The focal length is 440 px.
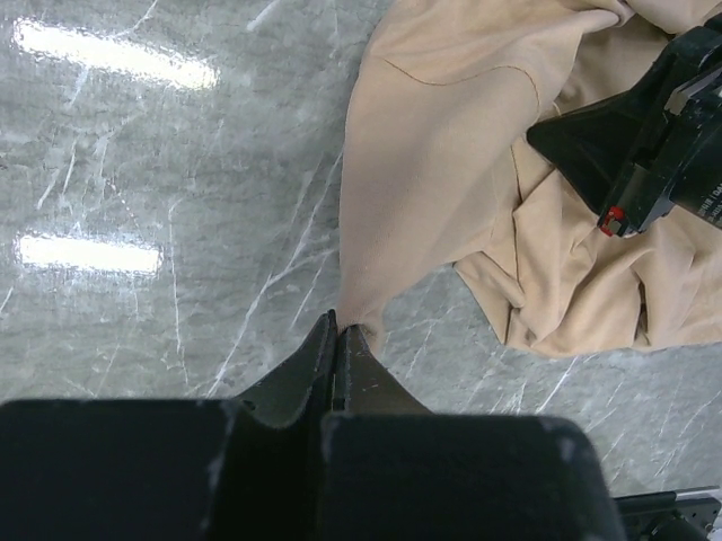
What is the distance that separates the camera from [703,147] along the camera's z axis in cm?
19.5

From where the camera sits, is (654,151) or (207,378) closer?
(654,151)

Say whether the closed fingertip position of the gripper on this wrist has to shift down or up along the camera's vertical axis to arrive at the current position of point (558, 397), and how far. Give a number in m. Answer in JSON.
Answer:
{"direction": "down", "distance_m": 0.099}

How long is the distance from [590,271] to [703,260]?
113 millimetres

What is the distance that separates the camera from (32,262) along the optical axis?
24.3 cm

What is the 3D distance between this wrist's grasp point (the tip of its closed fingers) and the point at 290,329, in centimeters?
16.3

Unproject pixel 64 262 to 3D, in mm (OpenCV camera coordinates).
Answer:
(-167, -6, 248)

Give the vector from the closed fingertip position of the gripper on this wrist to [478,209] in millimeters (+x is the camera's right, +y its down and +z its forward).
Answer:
(78, -56, 117)

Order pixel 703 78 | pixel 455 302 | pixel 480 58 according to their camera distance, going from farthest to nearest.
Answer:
pixel 455 302 > pixel 480 58 > pixel 703 78

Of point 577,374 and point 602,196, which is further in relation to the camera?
point 577,374

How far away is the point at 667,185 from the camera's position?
0.21 metres

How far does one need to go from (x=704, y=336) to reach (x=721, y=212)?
0.27 meters

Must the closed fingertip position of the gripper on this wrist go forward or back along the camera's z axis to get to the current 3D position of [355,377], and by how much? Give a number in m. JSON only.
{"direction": "back", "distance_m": 0.058}

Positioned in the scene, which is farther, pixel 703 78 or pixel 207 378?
pixel 207 378

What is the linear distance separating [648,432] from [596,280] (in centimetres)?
25.8

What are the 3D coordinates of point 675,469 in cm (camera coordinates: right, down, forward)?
(37.2, 23.1, 51.4)

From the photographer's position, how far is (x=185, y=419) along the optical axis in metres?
0.03

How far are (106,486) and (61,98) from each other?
26.0 cm

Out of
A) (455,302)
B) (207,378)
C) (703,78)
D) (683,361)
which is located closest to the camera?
(703,78)

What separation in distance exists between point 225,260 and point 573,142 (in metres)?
0.23

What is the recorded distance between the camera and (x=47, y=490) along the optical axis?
0.03m

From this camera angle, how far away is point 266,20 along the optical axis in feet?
0.80

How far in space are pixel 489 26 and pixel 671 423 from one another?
0.47 m

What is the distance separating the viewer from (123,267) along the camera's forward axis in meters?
0.26

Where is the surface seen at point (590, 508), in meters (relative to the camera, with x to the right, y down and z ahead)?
(0.016, 0.016, 0.029)

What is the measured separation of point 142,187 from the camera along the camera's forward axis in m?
0.25

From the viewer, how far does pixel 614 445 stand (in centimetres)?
46.3
